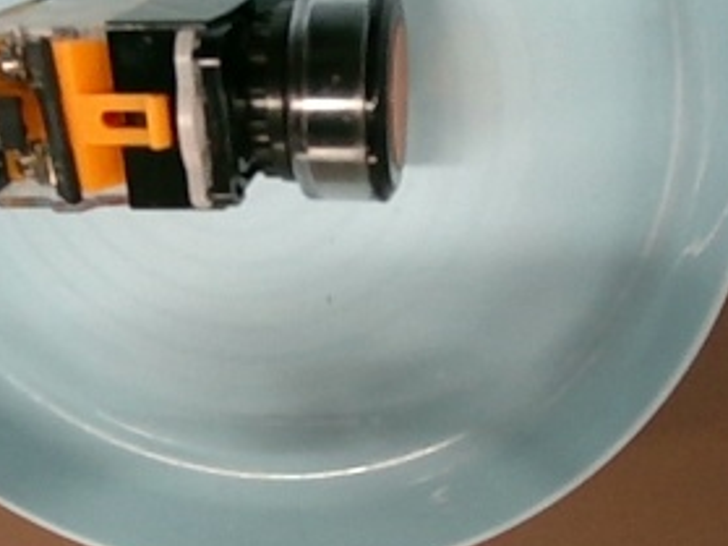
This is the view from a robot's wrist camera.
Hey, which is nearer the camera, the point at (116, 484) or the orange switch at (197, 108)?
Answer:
orange switch at (197, 108)
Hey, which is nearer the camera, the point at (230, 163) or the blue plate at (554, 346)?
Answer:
point at (230, 163)
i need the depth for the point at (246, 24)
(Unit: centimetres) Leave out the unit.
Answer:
16
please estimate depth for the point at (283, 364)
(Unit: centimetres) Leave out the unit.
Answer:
21
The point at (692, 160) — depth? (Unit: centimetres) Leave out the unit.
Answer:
17
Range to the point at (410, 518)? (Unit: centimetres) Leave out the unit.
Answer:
20
